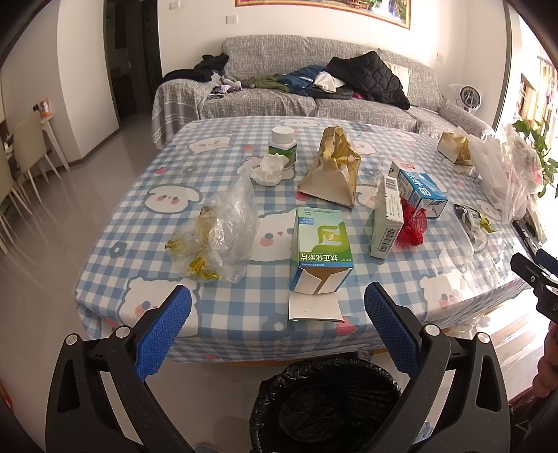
**Question:** How far from the camera would you say the blue milk carton at (422, 190) is (m)?
**Answer:** 0.266 m

**Question:** I'd like the distance from the camera to the crumpled tissue at (268, 169). Answer in m.
**Answer:** 0.309 m

**Question:** what is distance of the white tablet box at (385, 217) to the camera
Answer in m.
**Answer:** 0.198 m

**Question:** I want to know how far the gold paper bag at (332, 174) is from the camera. Answer in m.
**Answer:** 0.266 m

**Question:** Let me know the depth of pixel (171, 99). Answer in m.
**Answer:** 0.899 m

**Question:** From where this photo was taken, how far away is the checked tablecloth at (223, 307) (m)?
**Answer:** 0.193 m

**Question:** I need to know which of the white bottle at (282, 143) and pixel (294, 114) is farther from the camera.
**Answer:** Pixel (294, 114)

**Question:** Of the two, the green box at (319, 249) and pixel (115, 109), which is closest to the camera?
**Answer:** The green box at (319, 249)

